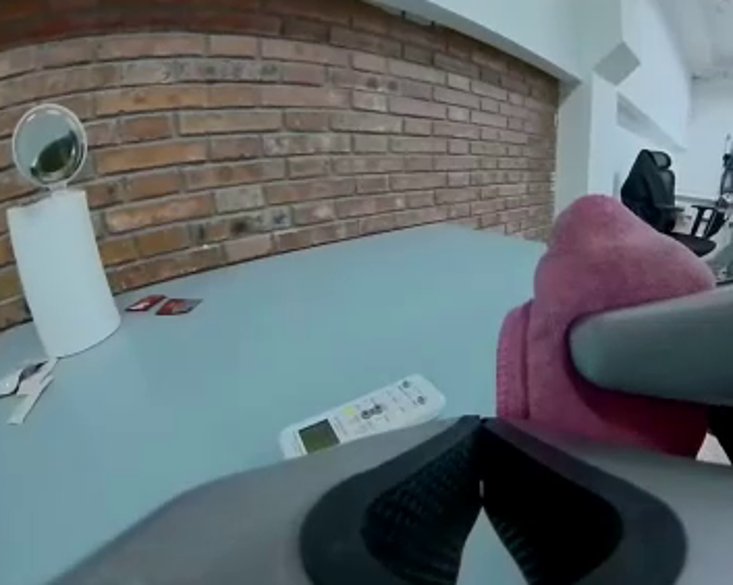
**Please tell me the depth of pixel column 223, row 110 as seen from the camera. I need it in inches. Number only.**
25.7

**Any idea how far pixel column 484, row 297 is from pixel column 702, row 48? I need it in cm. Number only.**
546.3

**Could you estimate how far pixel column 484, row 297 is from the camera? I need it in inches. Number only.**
17.7

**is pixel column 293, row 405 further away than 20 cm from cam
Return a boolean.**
true

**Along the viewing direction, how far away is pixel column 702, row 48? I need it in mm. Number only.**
1803

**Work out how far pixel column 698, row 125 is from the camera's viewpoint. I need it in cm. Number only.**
245.4

